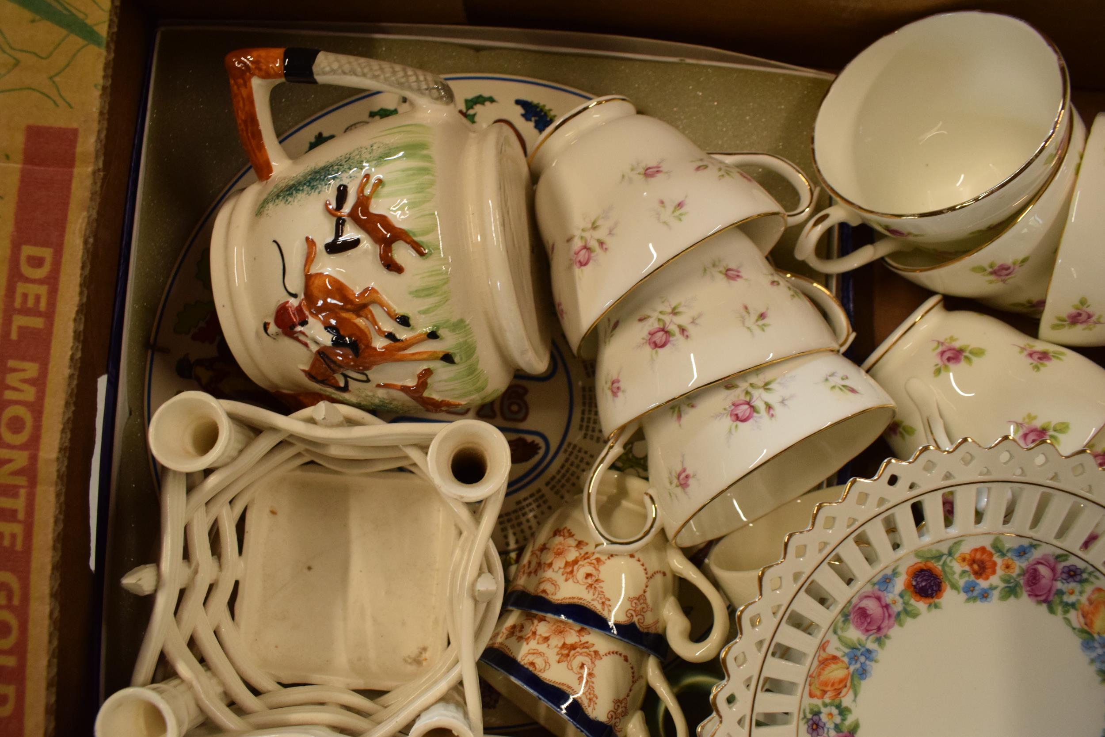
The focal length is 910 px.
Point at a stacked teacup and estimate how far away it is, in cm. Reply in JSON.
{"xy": [953, 158], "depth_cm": 36.2}
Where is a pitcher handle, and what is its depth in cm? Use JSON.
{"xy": [310, 71], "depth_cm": 27.4}
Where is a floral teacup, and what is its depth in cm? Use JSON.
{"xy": [750, 445], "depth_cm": 28.4}
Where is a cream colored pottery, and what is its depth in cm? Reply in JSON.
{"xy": [377, 248], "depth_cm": 26.7}
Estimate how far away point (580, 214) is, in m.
0.299
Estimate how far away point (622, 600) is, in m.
0.319
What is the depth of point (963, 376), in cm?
32.5
